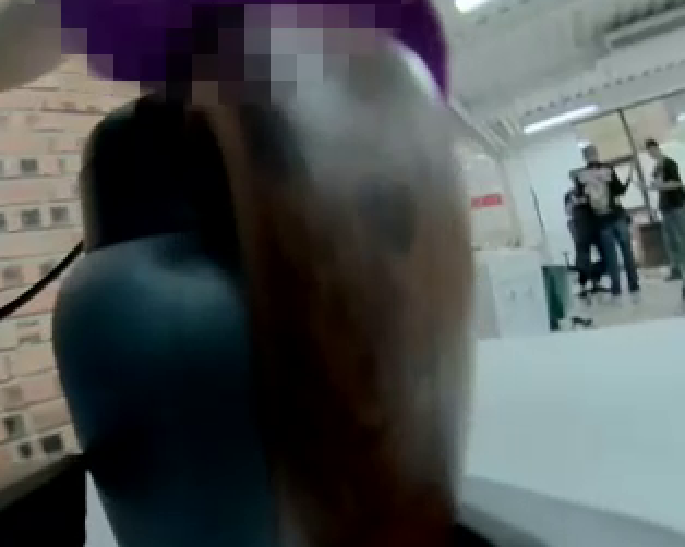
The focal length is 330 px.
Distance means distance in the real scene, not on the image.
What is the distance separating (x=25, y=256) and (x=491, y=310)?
1.668 m

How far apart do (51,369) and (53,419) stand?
108 mm

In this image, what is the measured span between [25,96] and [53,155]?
0.182 m

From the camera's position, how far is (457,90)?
4.280 meters

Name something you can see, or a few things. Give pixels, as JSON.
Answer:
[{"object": "kettle", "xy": [262, 397]}]

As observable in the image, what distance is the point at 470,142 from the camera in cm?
405.5

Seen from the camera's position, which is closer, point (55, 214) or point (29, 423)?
point (29, 423)

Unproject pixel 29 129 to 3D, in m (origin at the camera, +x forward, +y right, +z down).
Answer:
(0.497, -0.668, -0.363)

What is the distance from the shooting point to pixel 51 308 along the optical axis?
48.6cm

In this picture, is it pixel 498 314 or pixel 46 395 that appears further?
pixel 498 314

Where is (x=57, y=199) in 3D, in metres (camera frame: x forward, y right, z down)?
(0.536, -0.600, -0.186)

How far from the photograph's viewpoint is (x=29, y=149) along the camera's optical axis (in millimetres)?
494

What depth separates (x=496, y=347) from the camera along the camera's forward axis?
1.756 ft

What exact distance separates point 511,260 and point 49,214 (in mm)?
1681

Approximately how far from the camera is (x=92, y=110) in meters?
0.633

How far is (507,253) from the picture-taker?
152.6 cm

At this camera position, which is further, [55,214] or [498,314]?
[498,314]

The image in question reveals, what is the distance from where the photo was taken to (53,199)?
0.527 metres
